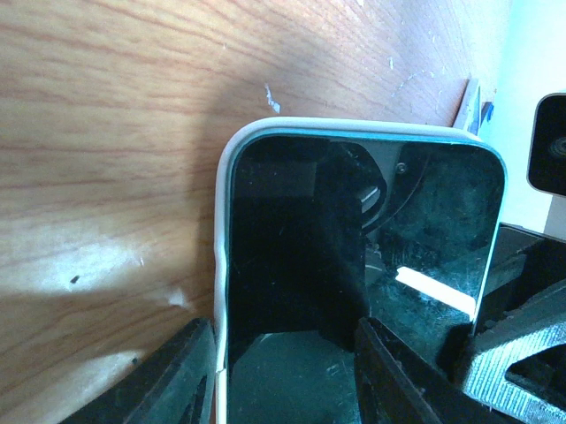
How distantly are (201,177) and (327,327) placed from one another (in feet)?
0.180

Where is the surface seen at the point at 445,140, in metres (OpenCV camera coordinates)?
(0.044, -0.019, 0.093)

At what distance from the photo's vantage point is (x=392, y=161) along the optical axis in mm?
91

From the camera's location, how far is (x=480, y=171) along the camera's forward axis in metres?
0.097

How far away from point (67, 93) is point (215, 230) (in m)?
0.044

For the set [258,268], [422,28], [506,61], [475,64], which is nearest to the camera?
[258,268]

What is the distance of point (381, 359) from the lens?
0.229 feet

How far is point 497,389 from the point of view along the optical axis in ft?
0.327

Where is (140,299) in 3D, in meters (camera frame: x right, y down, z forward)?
(-0.033, 0.020, 0.080)

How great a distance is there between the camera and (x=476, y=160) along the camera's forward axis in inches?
3.77

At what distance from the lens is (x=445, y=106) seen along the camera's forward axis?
1.009ft

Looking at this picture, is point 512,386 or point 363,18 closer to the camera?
point 512,386

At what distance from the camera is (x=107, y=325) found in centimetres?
7.5

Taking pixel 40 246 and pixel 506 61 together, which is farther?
pixel 506 61

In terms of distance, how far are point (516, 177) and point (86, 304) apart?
748 millimetres

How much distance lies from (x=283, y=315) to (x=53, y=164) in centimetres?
6.4

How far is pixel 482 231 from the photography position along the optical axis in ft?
0.344

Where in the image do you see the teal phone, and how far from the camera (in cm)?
(293,265), 9.1 cm
